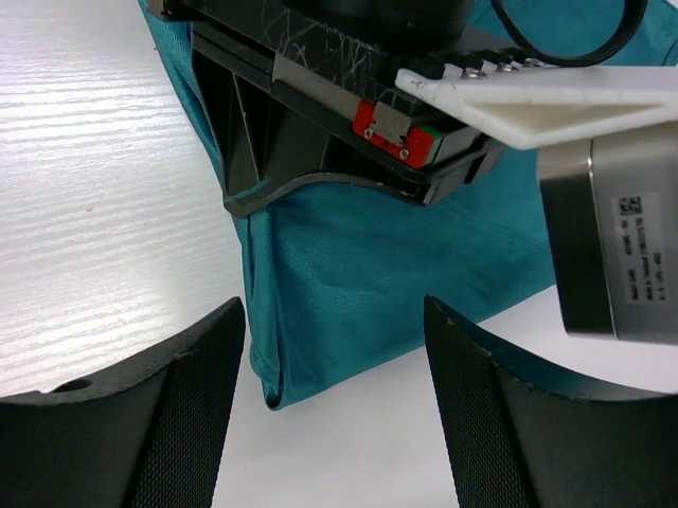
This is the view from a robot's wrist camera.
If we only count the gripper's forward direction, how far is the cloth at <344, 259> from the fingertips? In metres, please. About 0.059 m.
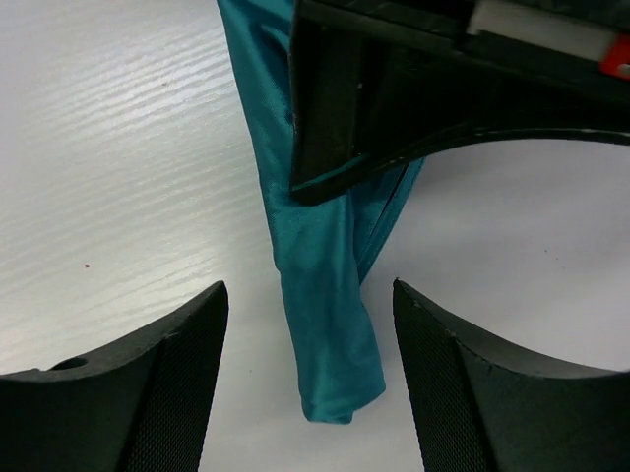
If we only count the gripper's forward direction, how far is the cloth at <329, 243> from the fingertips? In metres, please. About 0.031 m.
